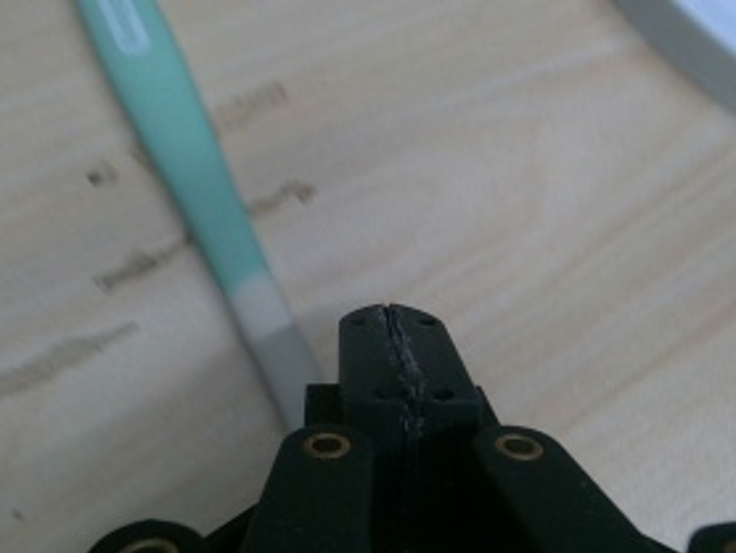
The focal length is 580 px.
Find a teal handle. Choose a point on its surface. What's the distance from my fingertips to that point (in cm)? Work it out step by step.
Where the fingertips would meet: at (385, 355), depth ≈ 11.4 cm
Teal handle: at (165, 125), depth ≈ 13.3 cm
Forward = object depth − fingertip depth = 13.3 − 11.4 = 1.9 cm
Right of the fingertips ≈ -4.9 cm
Down from the fingertips ≈ -5.2 cm
Straight-line distance = √(forward² + right² + down²) = √(1.9² + (-4.9)² + (-5.2)²) = 7.4 cm
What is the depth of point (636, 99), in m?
0.145
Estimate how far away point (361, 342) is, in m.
0.090
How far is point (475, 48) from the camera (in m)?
0.146
